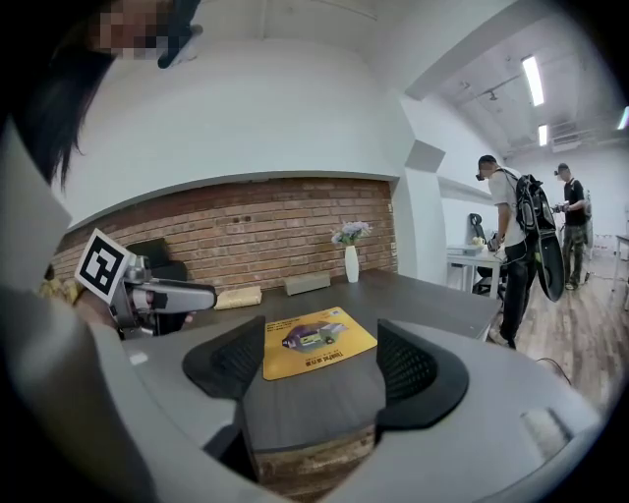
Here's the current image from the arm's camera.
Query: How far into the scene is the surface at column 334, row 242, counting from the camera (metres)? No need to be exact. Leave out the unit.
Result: 0.82
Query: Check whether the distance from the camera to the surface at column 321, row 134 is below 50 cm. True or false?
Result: false
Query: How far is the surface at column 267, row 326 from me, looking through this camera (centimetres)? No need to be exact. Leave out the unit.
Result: 46
